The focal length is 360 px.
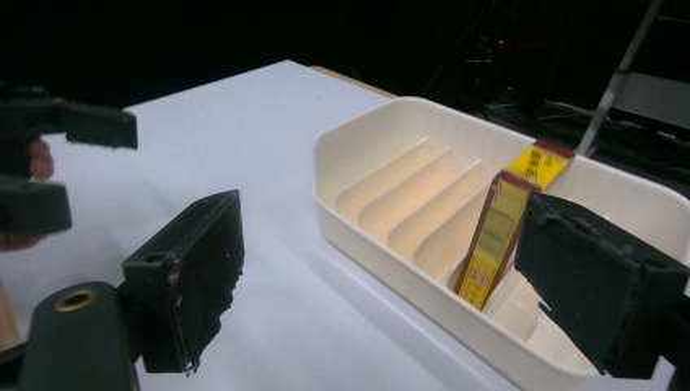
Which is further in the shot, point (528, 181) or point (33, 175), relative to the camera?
point (33, 175)

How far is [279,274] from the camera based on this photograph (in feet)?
0.949

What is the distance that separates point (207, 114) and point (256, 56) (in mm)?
905

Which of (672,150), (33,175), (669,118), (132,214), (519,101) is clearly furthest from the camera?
(519,101)

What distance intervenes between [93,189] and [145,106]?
0.670 feet

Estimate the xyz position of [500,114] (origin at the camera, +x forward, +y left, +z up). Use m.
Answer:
(1.938, -0.857, 0.440)

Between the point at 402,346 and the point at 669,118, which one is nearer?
the point at 402,346

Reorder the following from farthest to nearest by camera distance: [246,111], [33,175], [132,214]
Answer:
[246,111]
[132,214]
[33,175]

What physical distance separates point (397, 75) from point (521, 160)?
1.584 m

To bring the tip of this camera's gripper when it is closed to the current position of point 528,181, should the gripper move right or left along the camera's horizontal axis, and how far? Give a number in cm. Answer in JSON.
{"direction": "right", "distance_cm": 8.5}

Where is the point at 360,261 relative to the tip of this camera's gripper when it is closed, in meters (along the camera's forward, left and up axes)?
(0.175, -0.004, -0.047)

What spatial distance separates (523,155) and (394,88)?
1.587 meters

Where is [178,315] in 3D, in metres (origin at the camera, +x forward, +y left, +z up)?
(0.063, 0.030, -0.021)

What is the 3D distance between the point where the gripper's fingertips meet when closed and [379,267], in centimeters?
16.2

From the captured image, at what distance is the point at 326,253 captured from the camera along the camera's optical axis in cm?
30.7

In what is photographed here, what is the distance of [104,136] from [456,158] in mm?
275

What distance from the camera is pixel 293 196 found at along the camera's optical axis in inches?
14.47

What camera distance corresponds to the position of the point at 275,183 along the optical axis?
385 millimetres

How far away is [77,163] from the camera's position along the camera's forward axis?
413 millimetres

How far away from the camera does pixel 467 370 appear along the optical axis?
230mm

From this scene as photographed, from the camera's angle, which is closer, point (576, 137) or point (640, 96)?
point (640, 96)

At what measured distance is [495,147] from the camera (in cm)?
29.9

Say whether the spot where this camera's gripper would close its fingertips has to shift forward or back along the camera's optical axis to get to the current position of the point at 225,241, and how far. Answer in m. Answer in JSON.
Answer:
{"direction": "back", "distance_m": 0.033}

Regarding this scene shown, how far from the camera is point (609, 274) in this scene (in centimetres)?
6.5

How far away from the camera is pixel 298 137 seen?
0.463m

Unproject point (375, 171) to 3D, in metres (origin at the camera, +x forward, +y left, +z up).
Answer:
(0.292, -0.025, 0.019)

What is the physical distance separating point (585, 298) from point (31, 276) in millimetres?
376
